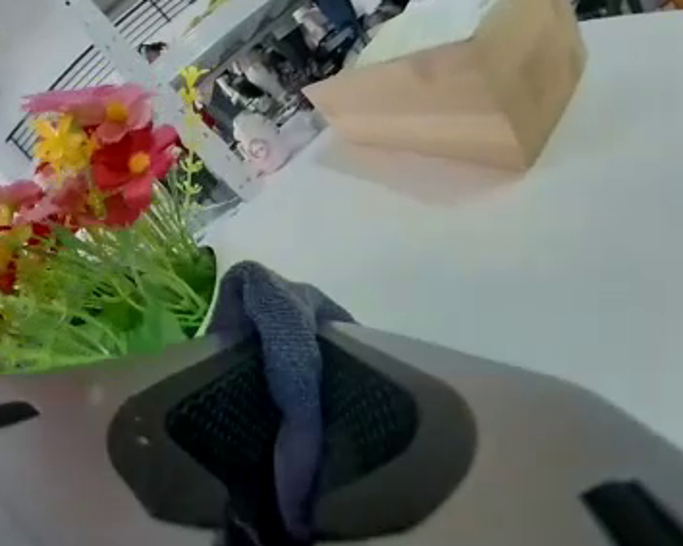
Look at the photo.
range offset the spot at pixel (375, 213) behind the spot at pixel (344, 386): 0.125 metres
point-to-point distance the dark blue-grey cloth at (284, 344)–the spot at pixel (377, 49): 0.228 metres
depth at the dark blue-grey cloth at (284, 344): 0.093 metres
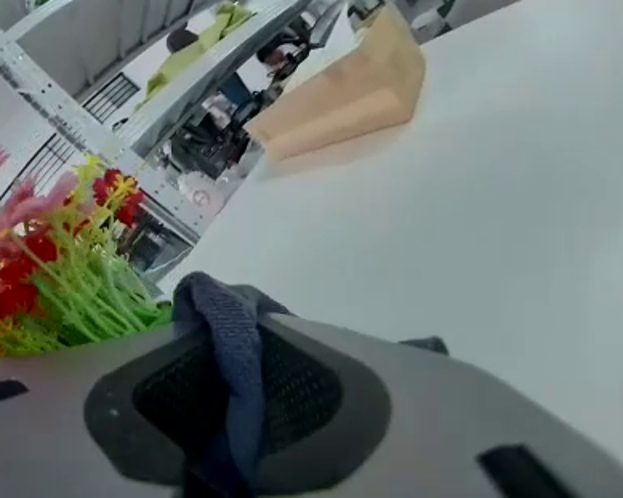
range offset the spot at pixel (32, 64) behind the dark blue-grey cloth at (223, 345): 0.105 metres
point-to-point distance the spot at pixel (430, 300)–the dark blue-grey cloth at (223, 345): 0.102 metres
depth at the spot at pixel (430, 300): 0.128 metres
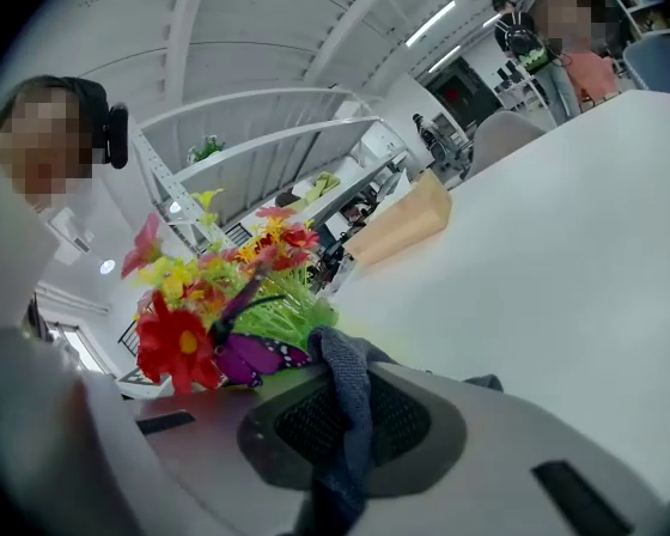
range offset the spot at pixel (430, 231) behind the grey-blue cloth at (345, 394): 0.198 metres
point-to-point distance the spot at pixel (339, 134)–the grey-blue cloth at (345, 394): 1.700 metres
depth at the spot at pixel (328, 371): 0.088 metres
